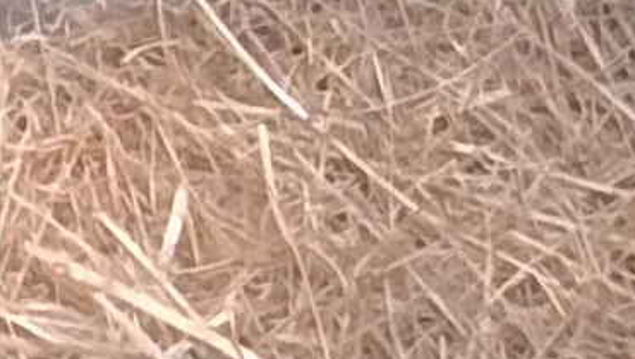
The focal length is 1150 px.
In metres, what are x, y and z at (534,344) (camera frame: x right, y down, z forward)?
(0.170, 0.129, 0.893)

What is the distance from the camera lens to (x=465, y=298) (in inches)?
35.93

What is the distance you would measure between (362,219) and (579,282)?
0.18m

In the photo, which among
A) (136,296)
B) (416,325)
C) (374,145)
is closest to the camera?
(136,296)

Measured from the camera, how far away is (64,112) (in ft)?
3.15

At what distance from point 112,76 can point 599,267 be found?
441mm

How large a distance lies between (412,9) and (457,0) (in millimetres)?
48

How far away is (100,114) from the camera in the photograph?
3.170 ft

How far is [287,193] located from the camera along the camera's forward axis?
927 millimetres

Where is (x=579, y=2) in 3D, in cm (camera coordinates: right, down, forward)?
(27.6, -18.7, 121.0)

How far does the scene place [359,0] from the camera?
1.11 metres

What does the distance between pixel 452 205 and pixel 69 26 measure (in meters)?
0.37

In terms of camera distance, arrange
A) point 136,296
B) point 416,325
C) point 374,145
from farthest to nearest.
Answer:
point 374,145 > point 416,325 > point 136,296

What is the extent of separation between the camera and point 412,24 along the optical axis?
111.6 cm

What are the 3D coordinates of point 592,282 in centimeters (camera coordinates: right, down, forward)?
(22.0, 8.2, 91.2)

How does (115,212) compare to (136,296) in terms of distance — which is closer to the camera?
(136,296)

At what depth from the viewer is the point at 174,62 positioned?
102.5cm

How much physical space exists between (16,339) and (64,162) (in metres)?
0.17

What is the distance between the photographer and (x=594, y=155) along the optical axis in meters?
1.07

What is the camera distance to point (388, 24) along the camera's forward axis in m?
1.11

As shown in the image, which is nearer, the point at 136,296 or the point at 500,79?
the point at 136,296

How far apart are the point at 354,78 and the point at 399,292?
9.42 inches
